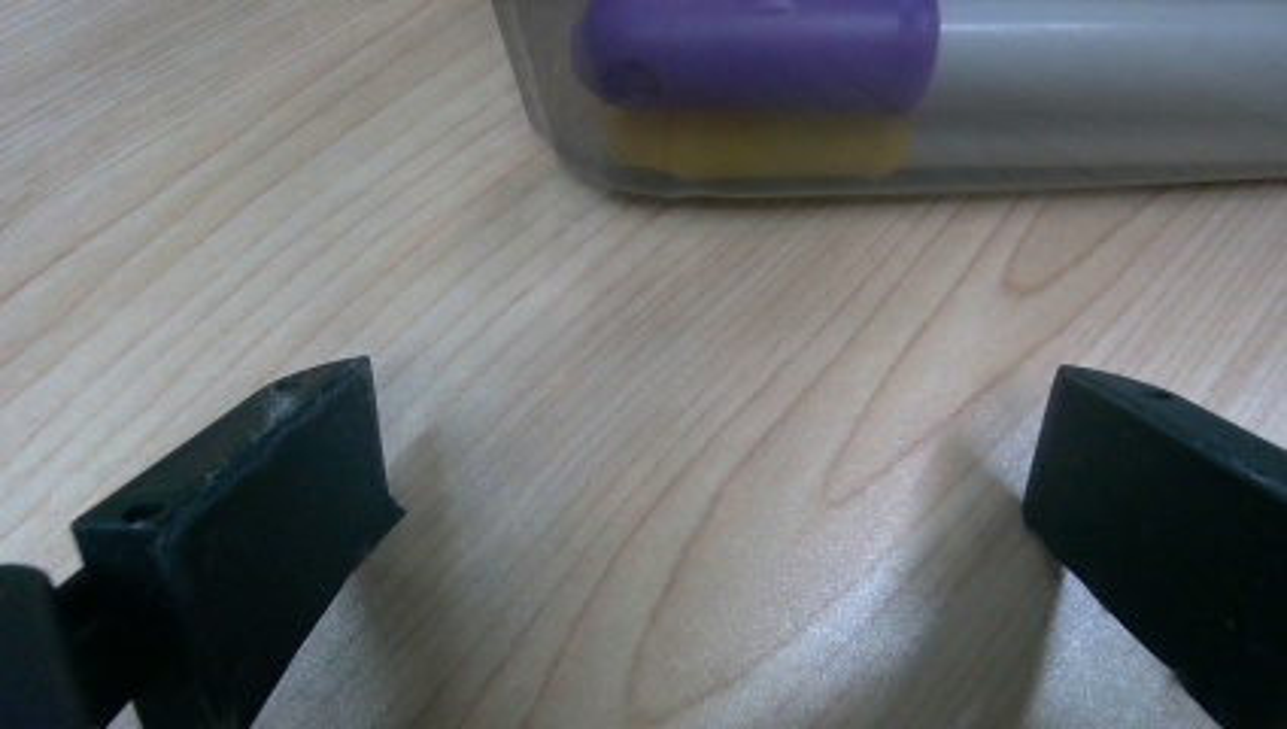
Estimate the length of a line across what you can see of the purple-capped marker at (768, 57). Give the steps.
True span ≈ 4.9 cm
Edge pixels: (575, 57), (936, 57)
Span in the image = 936 - 575 = 361 px
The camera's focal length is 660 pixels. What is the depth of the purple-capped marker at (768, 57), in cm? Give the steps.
Depth = focal length * true span / span in the image = 660 * 4.9 / 361 = 9.0 cm
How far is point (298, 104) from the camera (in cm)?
12.9
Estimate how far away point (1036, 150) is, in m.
0.109
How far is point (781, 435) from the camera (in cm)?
10.3
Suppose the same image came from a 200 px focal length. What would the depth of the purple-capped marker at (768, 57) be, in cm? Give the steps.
Depth = focal length * true span / span in the image = 200 * 4.9 / 361 = 2.7 cm
